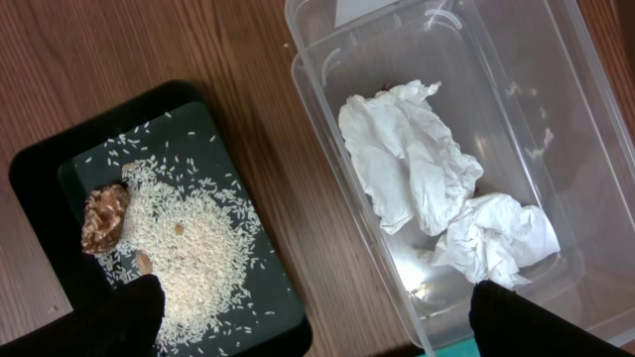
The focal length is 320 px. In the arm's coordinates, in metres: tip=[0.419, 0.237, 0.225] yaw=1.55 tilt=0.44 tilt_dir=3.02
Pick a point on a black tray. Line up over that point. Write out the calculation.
Black tray: at (54, 178)
Going straight down, the gripper lands at: (307, 208)
Error right in the picture ≈ -0.249 m
Error up in the picture ≈ 0.028 m
Picture right, in the arm's axes = (cos(yaw), sin(yaw)) = (cos(1.55), sin(1.55)) = (0.021, 1.000)
Picture up, in the arm's axes = (-sin(yaw), cos(yaw)) = (-1.000, 0.021)
Move = error right × picture right + error up × picture up = -0.249 × (0.021, 1.000) + 0.028 × (-1.000, 0.021) = (-0.033, -0.248) m
Target = tip + move = (0.419, 0.237) + (-0.033, -0.248) = (0.386, -0.011) m
Distance to move = √((-0.033)² + (-0.248)²) = 0.250 m
Lined up already (within 0.02 m)? 0.250 ≥ 0.02, so no
